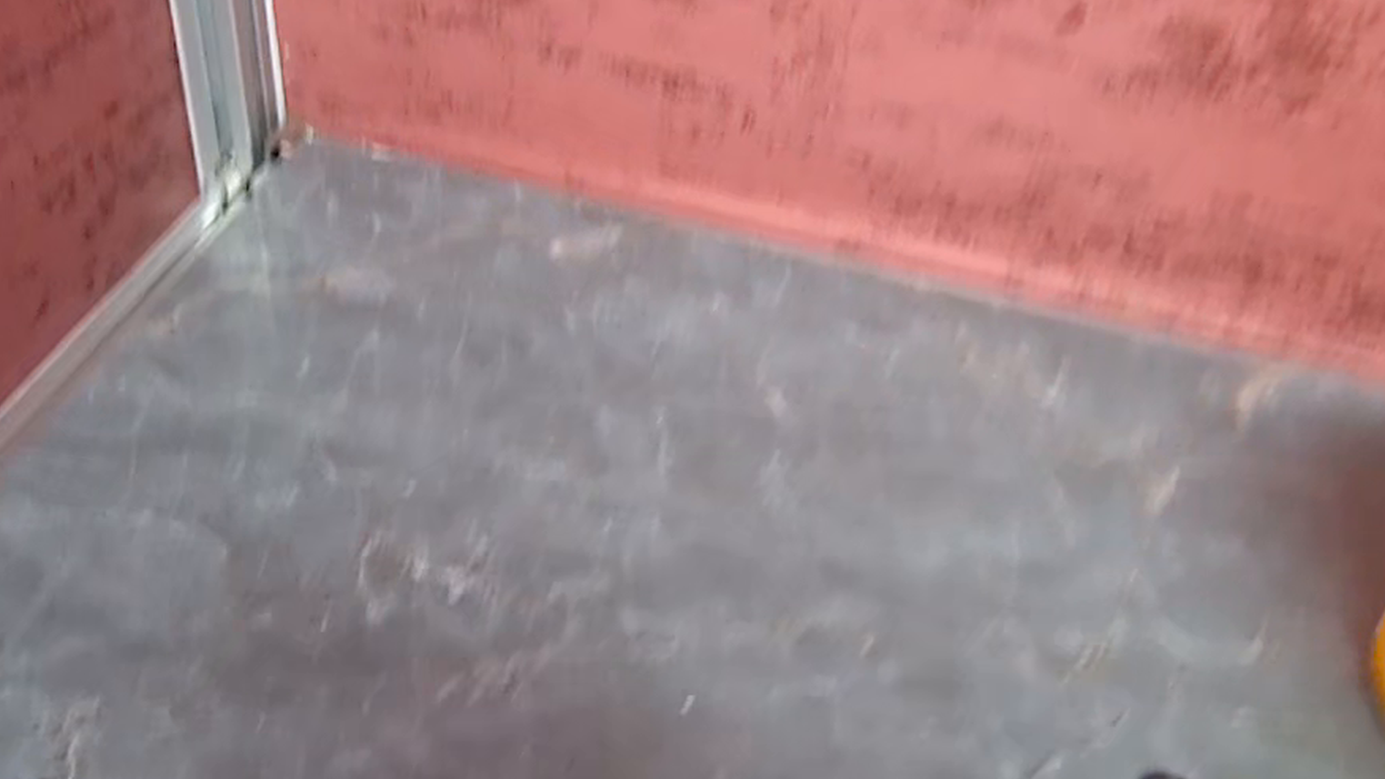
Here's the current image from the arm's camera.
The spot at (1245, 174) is 61 mm above the tabletop.
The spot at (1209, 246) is 26 mm above the tabletop.
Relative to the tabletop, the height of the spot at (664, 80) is 48 mm.
